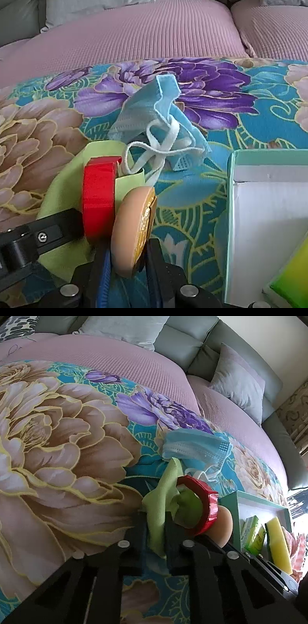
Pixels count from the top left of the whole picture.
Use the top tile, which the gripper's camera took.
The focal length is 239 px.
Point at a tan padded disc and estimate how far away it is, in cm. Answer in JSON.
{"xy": [134, 230], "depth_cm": 10.3}
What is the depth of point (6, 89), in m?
0.40
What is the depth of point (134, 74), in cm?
27.8
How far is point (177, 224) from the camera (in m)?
0.15
